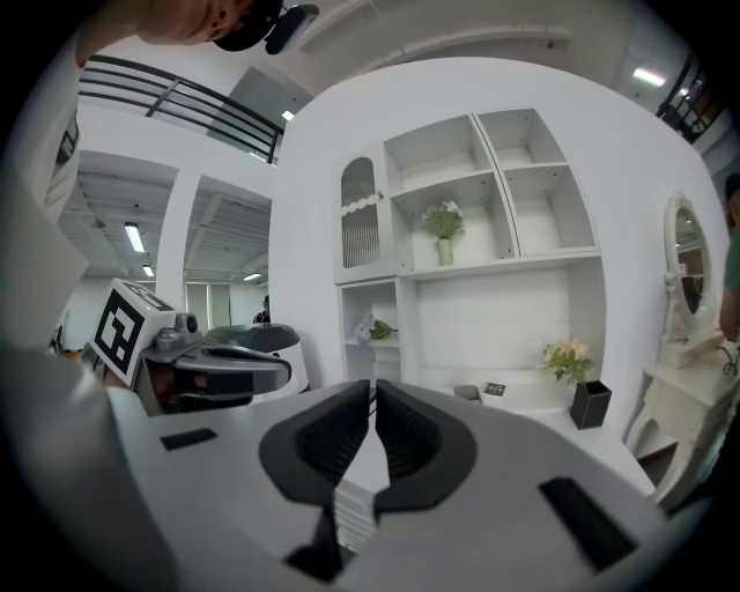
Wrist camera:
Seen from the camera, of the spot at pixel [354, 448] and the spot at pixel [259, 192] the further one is the spot at pixel [259, 192].
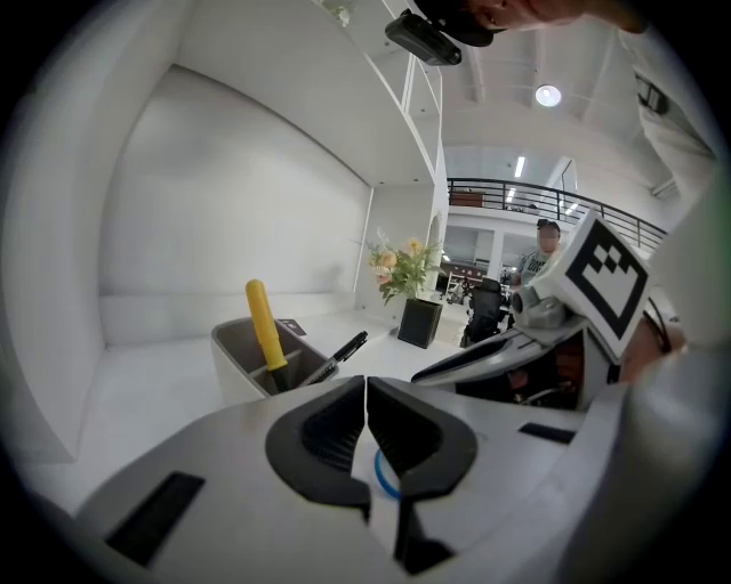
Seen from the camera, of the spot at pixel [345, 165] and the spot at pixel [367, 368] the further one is the spot at pixel [345, 165].
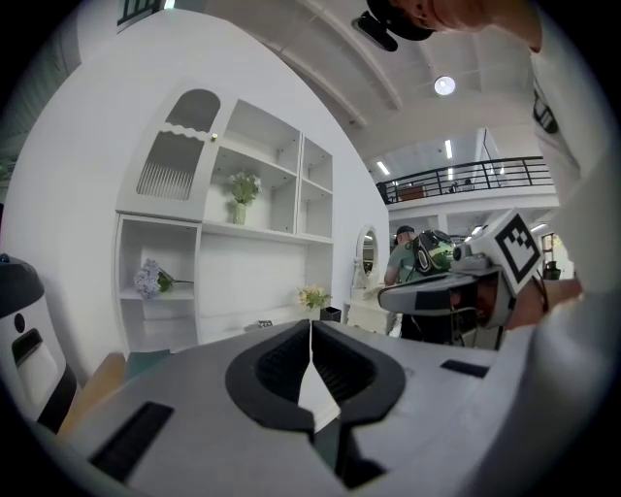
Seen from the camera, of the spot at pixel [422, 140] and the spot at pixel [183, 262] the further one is the spot at pixel [422, 140].
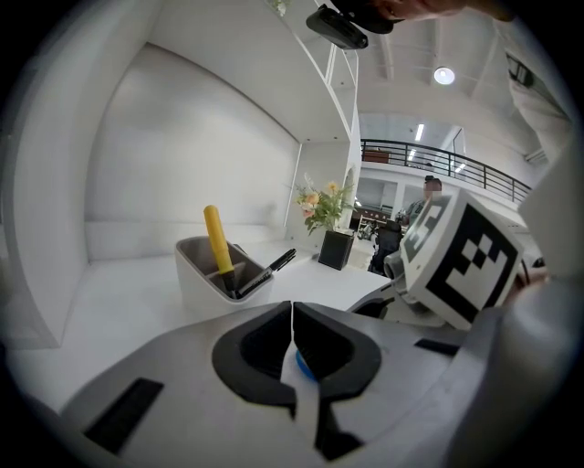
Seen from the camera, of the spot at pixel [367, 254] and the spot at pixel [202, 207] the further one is the spot at pixel [367, 254].
